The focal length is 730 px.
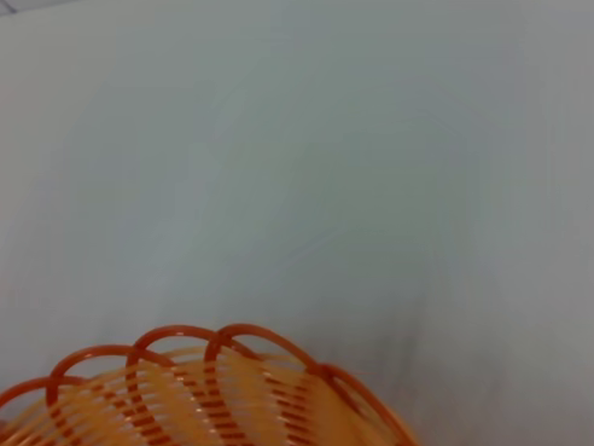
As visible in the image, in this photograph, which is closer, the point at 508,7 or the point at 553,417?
the point at 553,417

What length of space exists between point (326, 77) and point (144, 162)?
105 mm

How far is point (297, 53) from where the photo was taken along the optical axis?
1.176ft

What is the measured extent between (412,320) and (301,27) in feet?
0.566

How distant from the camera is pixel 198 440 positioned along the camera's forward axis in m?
0.258

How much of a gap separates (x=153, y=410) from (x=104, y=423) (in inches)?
0.74

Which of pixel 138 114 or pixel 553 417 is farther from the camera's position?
pixel 138 114

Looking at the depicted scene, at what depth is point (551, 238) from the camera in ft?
0.833

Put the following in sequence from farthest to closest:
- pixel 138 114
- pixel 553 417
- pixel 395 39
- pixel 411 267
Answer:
pixel 138 114
pixel 395 39
pixel 411 267
pixel 553 417

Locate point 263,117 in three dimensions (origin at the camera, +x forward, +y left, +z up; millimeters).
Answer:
(348, 16, 50)

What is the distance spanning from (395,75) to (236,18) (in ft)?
0.379

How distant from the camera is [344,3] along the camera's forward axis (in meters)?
0.359

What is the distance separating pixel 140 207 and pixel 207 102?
0.064m

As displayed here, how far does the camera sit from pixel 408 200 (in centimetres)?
28.8

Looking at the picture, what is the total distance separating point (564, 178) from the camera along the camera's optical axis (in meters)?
0.262

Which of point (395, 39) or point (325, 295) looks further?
point (395, 39)

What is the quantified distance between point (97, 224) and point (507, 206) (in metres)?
0.205

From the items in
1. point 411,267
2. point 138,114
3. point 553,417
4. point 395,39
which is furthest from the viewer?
point 138,114

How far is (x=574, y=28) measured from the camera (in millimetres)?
289

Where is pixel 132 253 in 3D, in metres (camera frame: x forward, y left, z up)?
(0.348, 0.079, -0.014)

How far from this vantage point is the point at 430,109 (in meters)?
0.304

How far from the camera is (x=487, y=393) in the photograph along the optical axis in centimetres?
24.0

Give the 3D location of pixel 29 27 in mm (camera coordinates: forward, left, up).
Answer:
(500, 184, 135)
